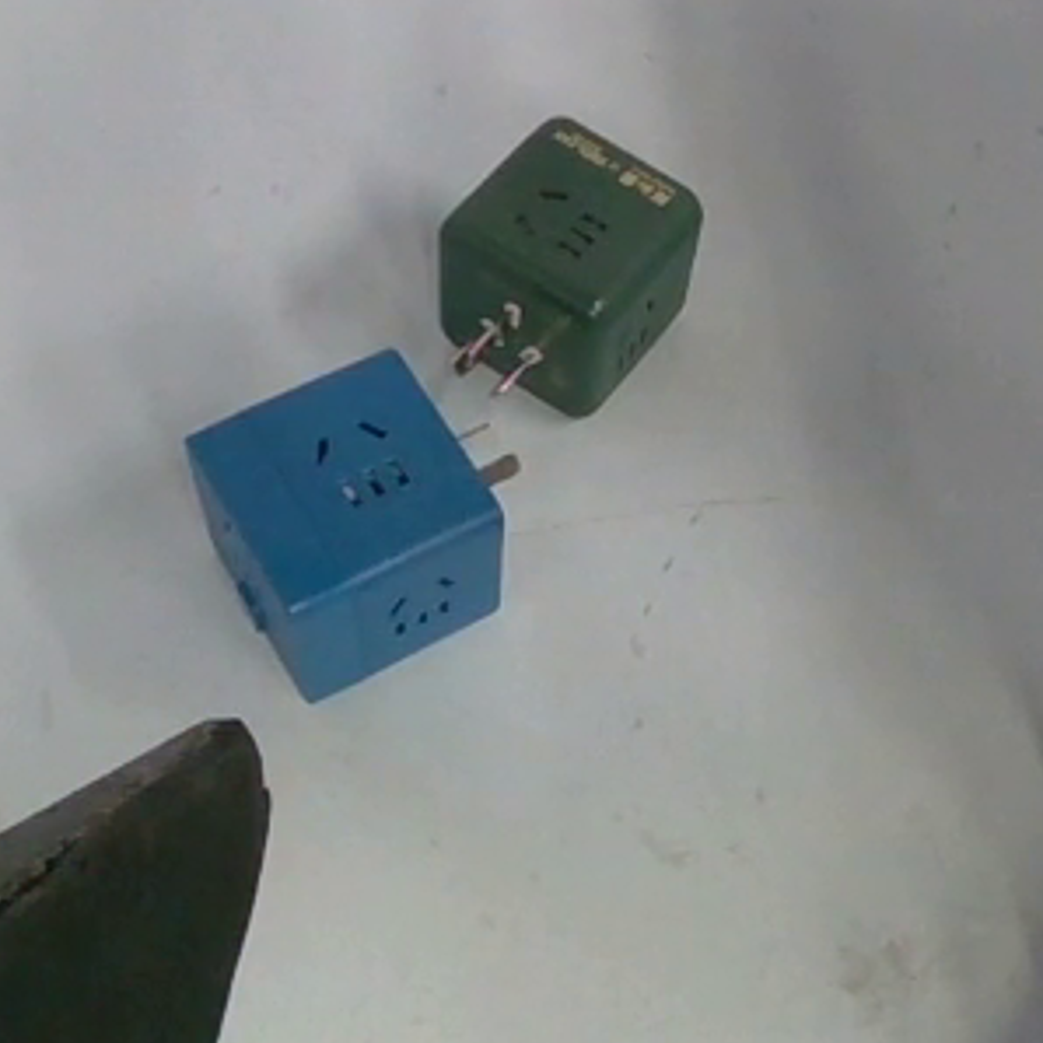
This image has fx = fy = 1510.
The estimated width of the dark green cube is 67 mm.
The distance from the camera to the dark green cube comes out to 418 mm.
